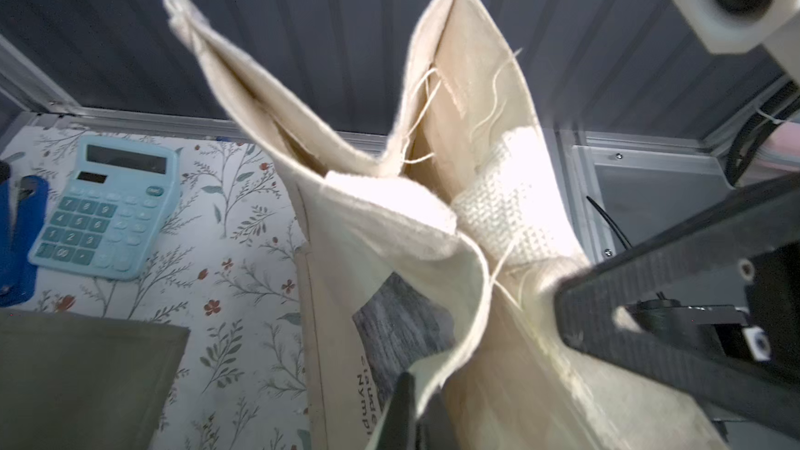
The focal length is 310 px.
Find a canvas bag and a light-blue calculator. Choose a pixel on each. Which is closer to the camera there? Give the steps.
Canvas bag: pixel (484, 181), depth ≈ 9.7 cm
Light-blue calculator: pixel (119, 199), depth ≈ 35.6 cm
Depths: 9.7 < 35.6
Answer: canvas bag
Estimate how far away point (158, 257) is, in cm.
35.3
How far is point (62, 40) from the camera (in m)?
0.39
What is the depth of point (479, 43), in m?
0.10
